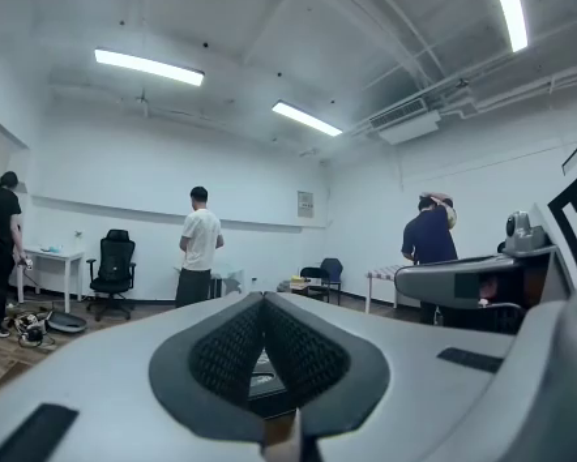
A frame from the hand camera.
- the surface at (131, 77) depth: 1.90 m
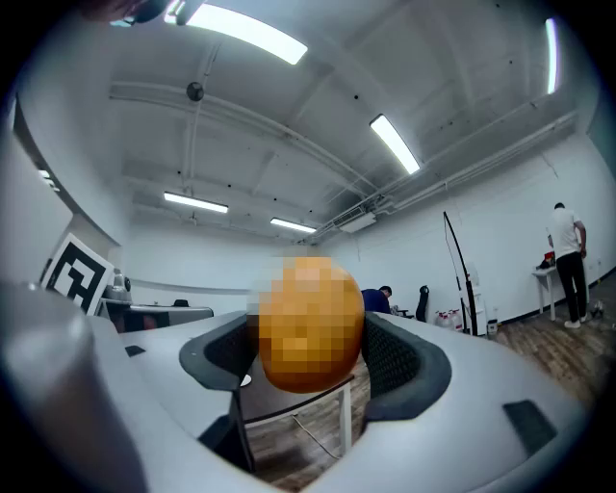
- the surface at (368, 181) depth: 3.12 m
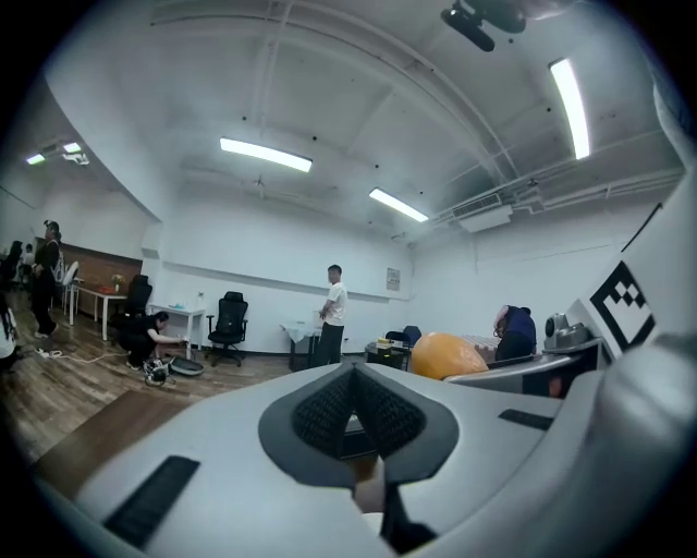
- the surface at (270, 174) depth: 2.80 m
